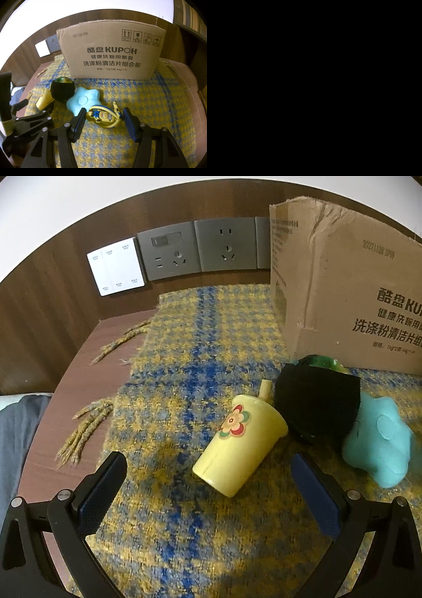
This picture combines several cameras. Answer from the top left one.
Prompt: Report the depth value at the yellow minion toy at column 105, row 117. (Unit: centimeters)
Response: About 9.9 cm from the camera.

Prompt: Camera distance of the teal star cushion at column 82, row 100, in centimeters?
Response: Somewhere near 15.5 cm.

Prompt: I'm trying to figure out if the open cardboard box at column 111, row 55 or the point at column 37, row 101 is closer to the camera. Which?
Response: The open cardboard box at column 111, row 55, I think.

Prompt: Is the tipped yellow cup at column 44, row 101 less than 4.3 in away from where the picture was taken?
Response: Nope.

